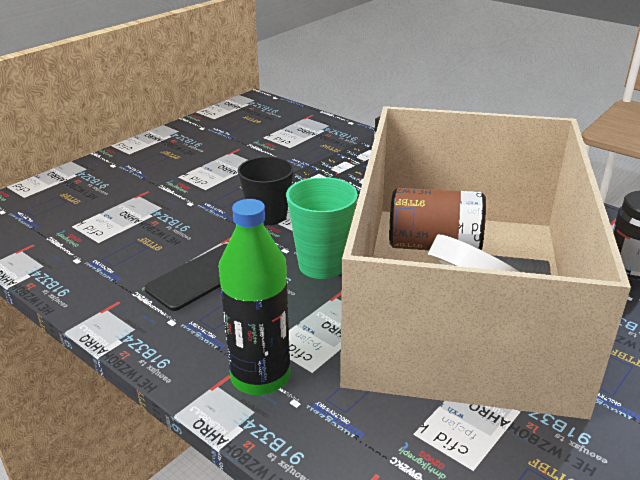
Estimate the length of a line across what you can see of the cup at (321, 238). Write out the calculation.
True span ~ 13.4 cm
Endpoints: (321, 177), (321, 278)
Apparent span = 278 - 177 = 101 px
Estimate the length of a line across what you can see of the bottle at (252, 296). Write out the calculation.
True span ~ 6.3 cm
Endpoints: (222, 299), (286, 294)
Apparent span = sqrt((286 - 222)**2 + (299 - 294)**2) = 64 px
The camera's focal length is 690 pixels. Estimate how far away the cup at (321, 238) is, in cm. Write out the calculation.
Depth = focal length * true span / apparent span = 690 * 13.4 / 101 = 91.5 cm
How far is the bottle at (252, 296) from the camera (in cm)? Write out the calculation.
Depth = focal length * true span / apparent span = 690 * 6.3 / 64 = 67.9 cm
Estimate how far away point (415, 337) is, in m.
0.686
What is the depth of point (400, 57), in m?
4.346
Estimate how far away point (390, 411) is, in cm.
71.4
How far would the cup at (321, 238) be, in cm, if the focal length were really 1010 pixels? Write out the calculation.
Depth = focal length * true span / apparent span = 1010 * 13.4 / 101 = 134.0 cm
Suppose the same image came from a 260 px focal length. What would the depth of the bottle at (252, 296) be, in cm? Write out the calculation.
Depth = focal length * true span / apparent span = 260 * 6.3 / 64 = 25.6 cm
